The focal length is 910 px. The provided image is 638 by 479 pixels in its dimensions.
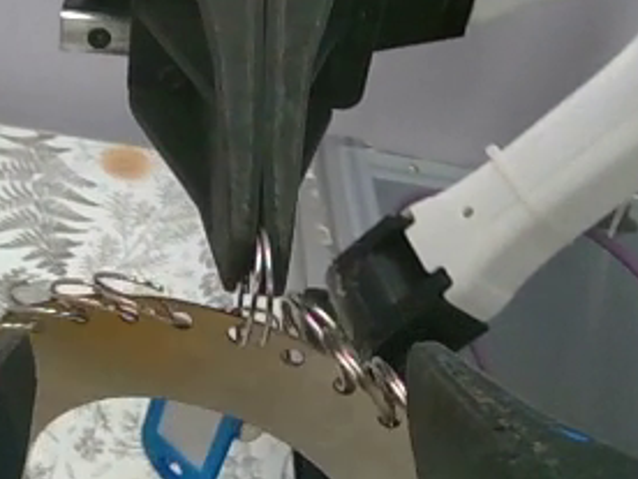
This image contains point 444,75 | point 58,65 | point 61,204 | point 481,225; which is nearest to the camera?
point 481,225

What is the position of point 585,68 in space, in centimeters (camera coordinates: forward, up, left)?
(81.3, 14.8, -22.9)

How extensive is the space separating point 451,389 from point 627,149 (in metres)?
0.378

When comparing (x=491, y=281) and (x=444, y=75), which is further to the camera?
(x=444, y=75)

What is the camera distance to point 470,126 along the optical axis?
2.770 feet

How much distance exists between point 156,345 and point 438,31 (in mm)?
204

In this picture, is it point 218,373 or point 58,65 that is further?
point 58,65

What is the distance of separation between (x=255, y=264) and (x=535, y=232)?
34.4cm

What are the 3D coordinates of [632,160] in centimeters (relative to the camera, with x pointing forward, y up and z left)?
(47.0, 3.9, -15.5)

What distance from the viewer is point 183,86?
0.215 metres

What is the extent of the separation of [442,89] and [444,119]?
0.109 feet

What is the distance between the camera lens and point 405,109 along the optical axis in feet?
2.703

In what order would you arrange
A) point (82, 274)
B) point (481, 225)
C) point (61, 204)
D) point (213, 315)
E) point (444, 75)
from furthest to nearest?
point (444, 75) > point (61, 204) > point (82, 274) > point (481, 225) > point (213, 315)

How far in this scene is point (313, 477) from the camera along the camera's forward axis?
1.879ft

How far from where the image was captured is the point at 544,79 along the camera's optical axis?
818mm

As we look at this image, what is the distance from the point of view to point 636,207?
892 mm

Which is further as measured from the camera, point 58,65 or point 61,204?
point 58,65

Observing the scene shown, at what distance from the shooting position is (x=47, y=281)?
619 millimetres

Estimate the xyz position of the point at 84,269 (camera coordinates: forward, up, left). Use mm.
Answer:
(636, -21, 168)

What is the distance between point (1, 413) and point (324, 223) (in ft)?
2.064

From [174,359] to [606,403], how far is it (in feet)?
1.941

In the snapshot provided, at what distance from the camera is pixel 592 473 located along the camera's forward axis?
0.091 m

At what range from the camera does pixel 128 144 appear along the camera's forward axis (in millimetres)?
783
